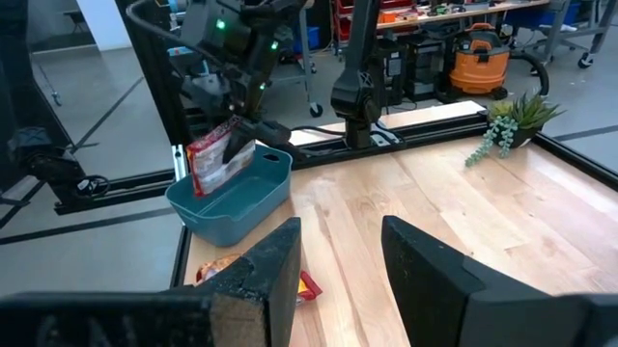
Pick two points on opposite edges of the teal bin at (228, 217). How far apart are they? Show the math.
Actual size ~ 20.8 cm
Edges: (185, 224), (291, 163)
Size in pixels = sqrt((291 - 185)**2 + (224 - 163)**2) = 122 px
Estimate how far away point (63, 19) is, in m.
4.949
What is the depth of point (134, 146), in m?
2.783
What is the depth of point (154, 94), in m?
0.534
